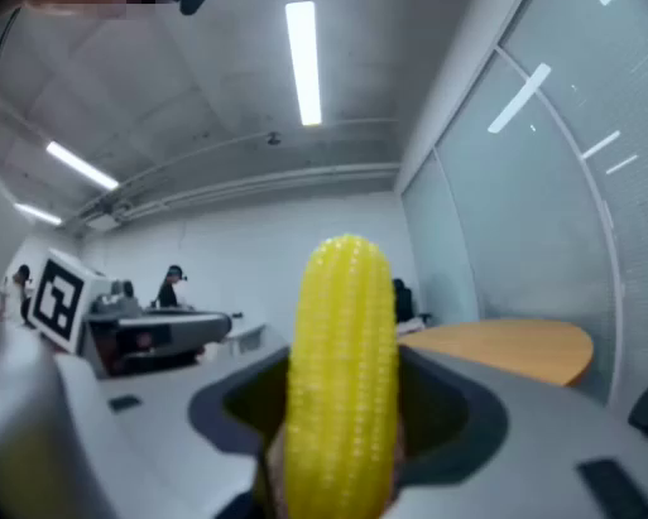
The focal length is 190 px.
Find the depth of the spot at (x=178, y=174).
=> 3.18 meters
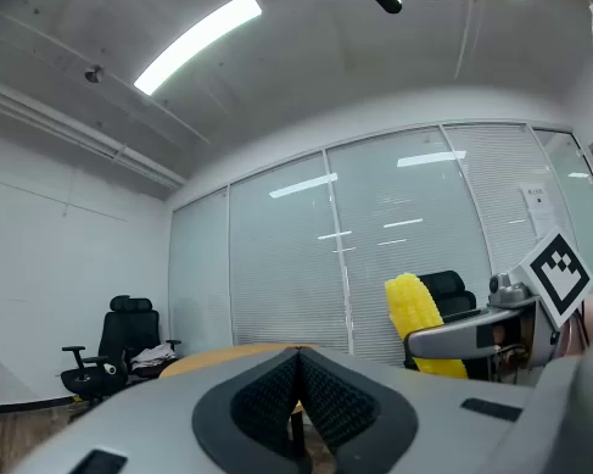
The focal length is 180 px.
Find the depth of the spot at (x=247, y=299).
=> 1.58 meters
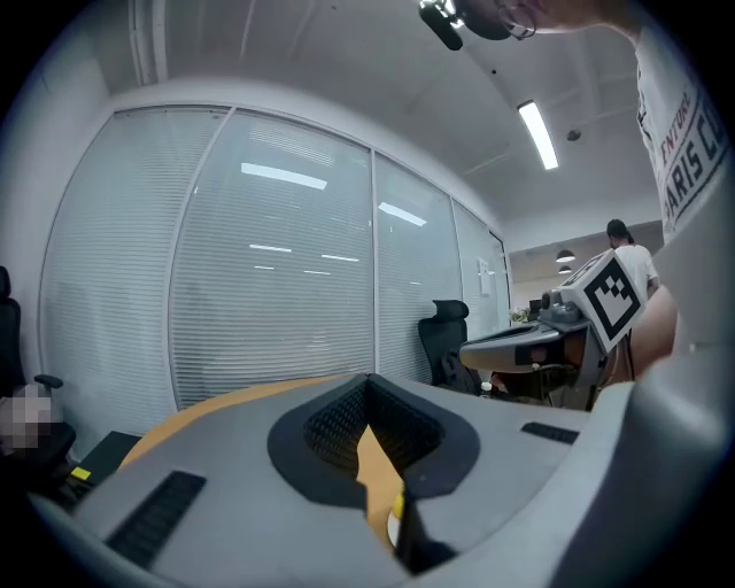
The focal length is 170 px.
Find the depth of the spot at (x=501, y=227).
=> 2.90 meters
